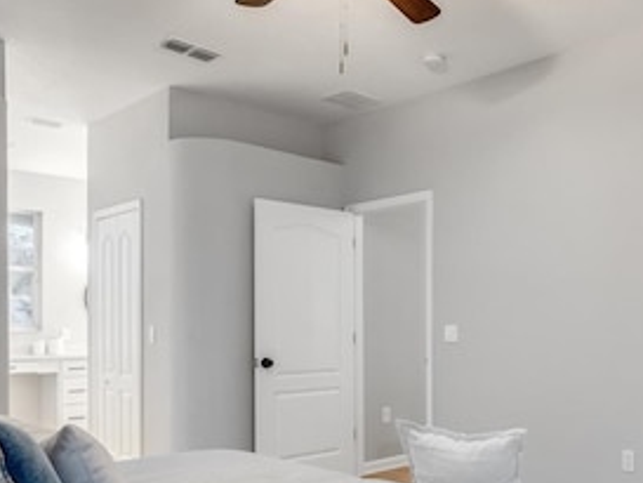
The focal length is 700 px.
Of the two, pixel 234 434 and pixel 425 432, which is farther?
pixel 234 434

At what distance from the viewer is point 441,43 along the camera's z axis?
13.4 ft

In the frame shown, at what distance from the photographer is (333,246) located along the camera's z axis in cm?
546

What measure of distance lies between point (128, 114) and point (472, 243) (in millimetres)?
2756

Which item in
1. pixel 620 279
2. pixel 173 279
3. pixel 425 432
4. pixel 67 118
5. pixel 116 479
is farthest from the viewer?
pixel 67 118

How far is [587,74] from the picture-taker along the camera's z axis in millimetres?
3895

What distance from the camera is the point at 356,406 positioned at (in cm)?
539

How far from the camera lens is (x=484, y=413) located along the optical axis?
14.2 ft

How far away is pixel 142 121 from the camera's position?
554 centimetres

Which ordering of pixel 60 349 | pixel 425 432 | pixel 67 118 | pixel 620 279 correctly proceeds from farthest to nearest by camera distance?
pixel 60 349, pixel 67 118, pixel 620 279, pixel 425 432

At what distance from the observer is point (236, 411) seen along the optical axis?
5064mm

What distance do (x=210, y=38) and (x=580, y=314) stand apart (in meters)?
2.60

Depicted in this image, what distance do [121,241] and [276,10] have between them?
101 inches

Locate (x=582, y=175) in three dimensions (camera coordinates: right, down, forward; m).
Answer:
(1.50, -0.39, 3.87)

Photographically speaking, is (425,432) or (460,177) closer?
(425,432)

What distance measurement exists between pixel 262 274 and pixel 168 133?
1125 mm

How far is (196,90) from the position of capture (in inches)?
209

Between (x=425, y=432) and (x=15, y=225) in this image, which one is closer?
(x=425, y=432)

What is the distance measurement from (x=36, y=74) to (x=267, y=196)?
155 centimetres

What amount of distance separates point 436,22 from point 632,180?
1.34 m

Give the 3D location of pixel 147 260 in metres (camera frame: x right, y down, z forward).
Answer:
(-1.17, 0.16, 5.44)

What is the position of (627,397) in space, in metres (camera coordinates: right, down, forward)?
(1.65, 0.84, 3.49)

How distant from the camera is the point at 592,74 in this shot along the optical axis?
3870 millimetres
